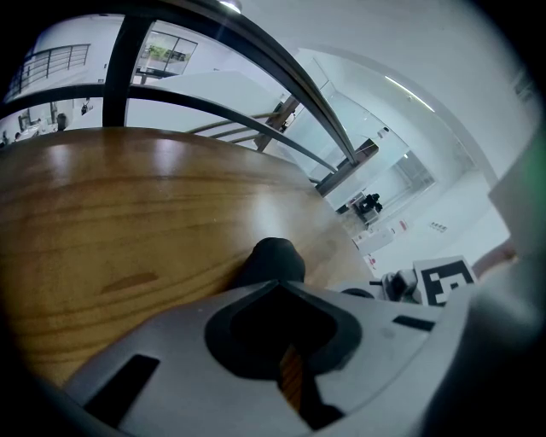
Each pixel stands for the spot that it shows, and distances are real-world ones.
The Euclidean distance from the spot at column 305, row 100 to the spot at column 217, row 119 measures 66.5 in.
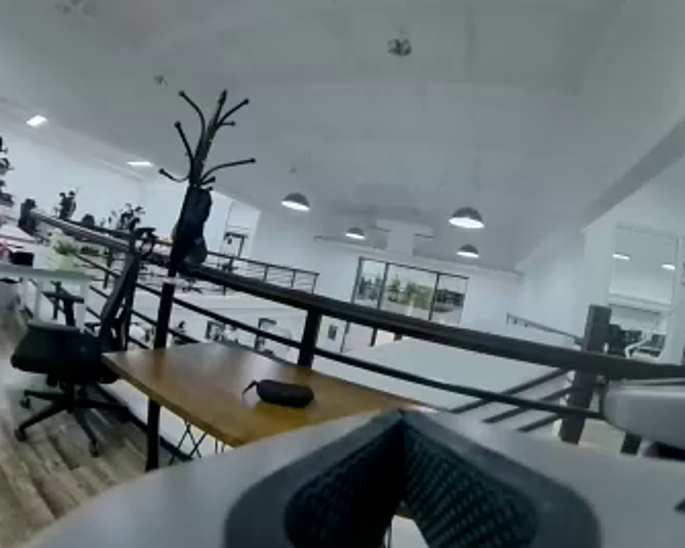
The Euclidean distance from the spot at column 197, row 70 to the spot at column 411, row 13 measures 126.3 in.
